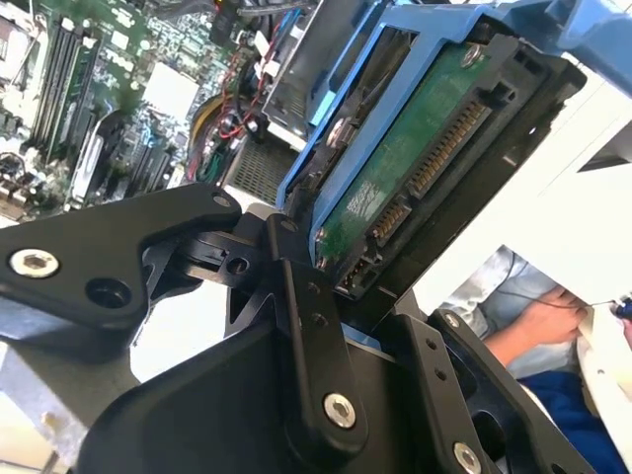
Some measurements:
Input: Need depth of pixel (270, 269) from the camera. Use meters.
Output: 0.101 m
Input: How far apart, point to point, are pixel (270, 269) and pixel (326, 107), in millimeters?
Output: 205 mm
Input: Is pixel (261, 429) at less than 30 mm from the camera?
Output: no
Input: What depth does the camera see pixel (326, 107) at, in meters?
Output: 0.279 m
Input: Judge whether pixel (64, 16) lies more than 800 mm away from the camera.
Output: no
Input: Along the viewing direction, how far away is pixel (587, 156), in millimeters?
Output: 472 mm
